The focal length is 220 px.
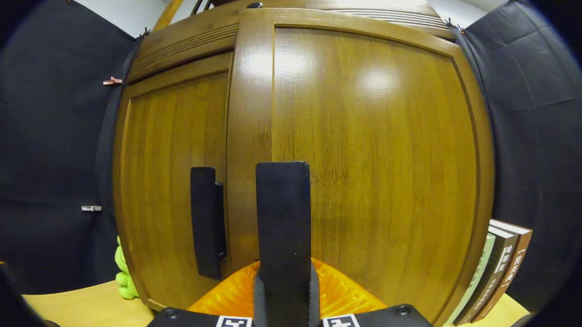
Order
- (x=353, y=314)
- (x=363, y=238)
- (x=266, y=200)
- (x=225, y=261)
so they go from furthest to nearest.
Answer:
(x=225, y=261)
(x=363, y=238)
(x=266, y=200)
(x=353, y=314)

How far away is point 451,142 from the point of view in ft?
0.56

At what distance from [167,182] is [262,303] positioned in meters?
0.24

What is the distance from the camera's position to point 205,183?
20.6 cm

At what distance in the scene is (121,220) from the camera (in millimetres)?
274

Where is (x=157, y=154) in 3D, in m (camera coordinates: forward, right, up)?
(0.269, -0.195, 0.015)

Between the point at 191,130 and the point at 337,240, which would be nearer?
the point at 337,240

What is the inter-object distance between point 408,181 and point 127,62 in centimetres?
135.9

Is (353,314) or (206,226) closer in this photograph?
(353,314)

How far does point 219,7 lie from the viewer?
0.932ft

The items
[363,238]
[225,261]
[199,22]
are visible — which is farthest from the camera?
[199,22]

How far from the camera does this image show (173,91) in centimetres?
27.4

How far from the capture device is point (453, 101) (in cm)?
17.6

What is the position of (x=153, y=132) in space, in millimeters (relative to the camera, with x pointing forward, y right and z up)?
(274, -208, 53)

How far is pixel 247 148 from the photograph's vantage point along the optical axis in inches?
6.56

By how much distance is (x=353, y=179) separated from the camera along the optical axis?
17.2 cm

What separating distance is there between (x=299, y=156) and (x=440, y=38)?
0.847 ft

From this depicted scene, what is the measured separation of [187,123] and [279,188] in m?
0.22

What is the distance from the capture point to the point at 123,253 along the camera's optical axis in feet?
0.90

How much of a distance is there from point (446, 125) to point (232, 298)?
0.24 metres

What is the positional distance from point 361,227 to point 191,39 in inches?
15.60

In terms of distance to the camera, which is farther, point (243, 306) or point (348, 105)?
point (348, 105)

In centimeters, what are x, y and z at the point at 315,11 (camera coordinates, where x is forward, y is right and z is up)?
(18.0, 2.9, 19.1)
